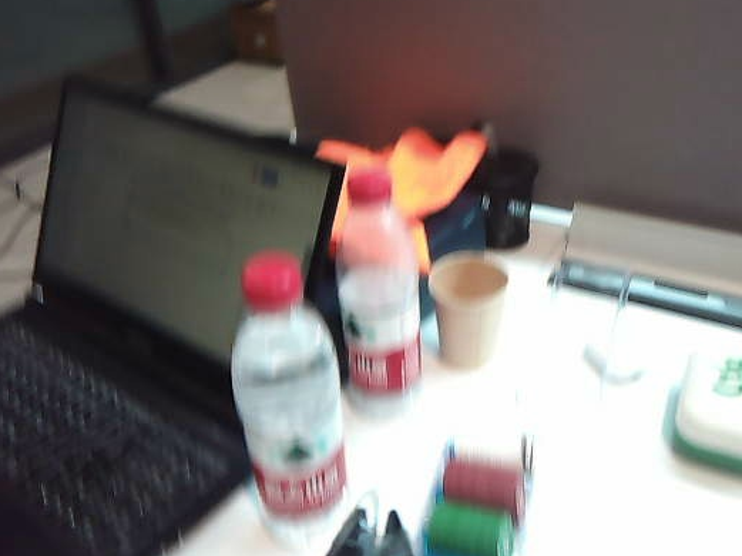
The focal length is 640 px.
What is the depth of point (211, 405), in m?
0.533
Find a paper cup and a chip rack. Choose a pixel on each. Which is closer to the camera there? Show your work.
Paper cup: pixel (467, 307), depth ≈ 55.6 cm
Chip rack: pixel (474, 539), depth ≈ 42.5 cm
Compare the depths: 42.5 < 55.6
Closer to the camera: chip rack
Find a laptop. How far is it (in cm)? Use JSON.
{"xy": [127, 334], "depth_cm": 59.9}
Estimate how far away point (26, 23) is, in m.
2.708
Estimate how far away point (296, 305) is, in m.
0.365
